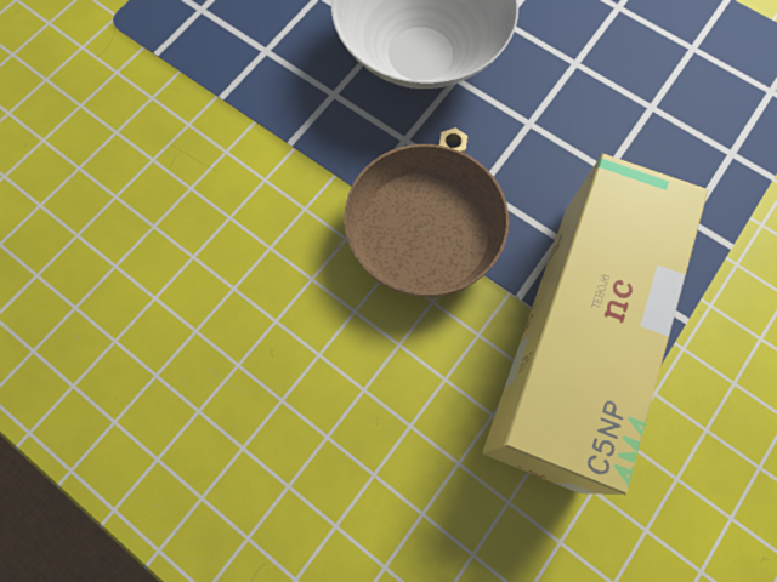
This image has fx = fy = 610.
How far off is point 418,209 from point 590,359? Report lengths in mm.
139 mm.
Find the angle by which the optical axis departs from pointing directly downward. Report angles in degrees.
18 degrees.
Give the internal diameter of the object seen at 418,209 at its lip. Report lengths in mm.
89 mm.
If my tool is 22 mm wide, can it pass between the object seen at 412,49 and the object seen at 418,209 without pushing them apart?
Yes.
